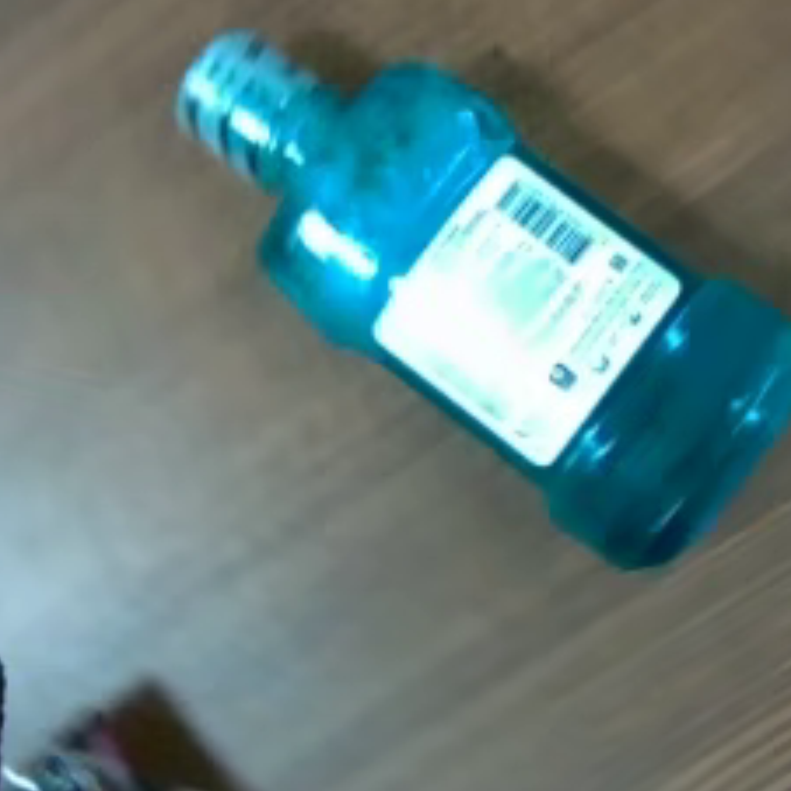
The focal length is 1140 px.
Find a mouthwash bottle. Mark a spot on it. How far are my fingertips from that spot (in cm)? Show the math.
Where the fingertips would meet: pixel (536, 735), depth ≈ 9.5 cm
Mouthwash bottle: pixel (607, 358), depth ≈ 27.8 cm
Forward = object depth - fingertip depth = 27.8 - 9.5 = 18.3 cm
Right of the fingertips ≈ 1.7 cm
Down from the fingertips ≈ -2.5 cm
Distance = sqrt(forward^2 + right^2 + down^2) = sqrt(18.3^2 + 1.7^2 + (-2.5)^2) = 18.5 cm
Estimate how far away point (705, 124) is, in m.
0.314
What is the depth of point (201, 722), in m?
0.323
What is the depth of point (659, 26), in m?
0.316
